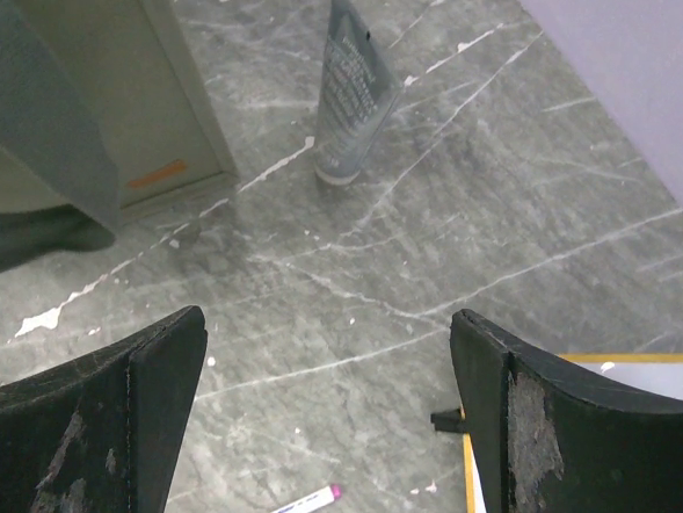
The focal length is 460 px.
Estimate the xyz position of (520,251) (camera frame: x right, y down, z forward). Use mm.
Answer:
(177, -5, 451)

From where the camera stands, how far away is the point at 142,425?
0.324 feet

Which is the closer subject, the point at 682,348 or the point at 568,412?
the point at 568,412

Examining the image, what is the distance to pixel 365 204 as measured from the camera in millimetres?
444

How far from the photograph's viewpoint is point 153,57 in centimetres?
23.7

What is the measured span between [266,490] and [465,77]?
0.445 meters

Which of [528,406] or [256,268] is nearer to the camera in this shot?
[528,406]

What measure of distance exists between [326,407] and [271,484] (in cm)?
7.9

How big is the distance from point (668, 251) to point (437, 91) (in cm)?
29.2

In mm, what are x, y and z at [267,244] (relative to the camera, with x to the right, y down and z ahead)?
(-69, -11, 428)

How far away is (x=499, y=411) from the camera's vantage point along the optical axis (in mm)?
108

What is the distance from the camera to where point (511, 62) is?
0.486m

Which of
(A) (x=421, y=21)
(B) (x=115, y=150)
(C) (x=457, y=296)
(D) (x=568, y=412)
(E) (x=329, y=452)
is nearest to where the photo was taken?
(D) (x=568, y=412)

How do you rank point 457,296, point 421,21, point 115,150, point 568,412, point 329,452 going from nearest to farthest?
point 568,412 < point 115,150 < point 329,452 < point 457,296 < point 421,21

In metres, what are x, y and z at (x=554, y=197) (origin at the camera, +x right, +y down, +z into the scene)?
(0.219, -0.060, 0.464)

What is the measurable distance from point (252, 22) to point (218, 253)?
9.45 inches

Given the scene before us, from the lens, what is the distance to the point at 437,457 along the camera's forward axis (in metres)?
0.410

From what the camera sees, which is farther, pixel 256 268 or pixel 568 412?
pixel 256 268

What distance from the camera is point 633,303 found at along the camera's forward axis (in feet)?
1.489

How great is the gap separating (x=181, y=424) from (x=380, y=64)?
221 mm

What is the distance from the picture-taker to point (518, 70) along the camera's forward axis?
48.5cm

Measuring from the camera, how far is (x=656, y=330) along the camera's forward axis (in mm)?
452

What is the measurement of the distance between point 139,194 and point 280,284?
149 millimetres
